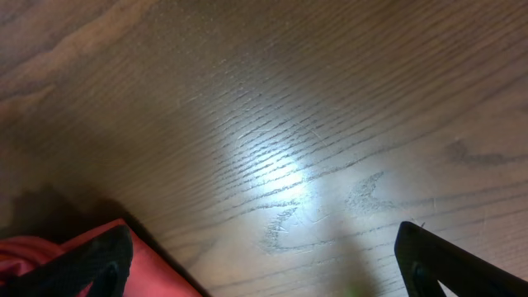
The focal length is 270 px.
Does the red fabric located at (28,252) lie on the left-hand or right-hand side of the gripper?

Left

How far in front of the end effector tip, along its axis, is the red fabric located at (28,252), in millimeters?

~90 mm

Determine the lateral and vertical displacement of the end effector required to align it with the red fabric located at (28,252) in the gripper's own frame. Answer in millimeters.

Left by 193 mm, then down by 99 mm

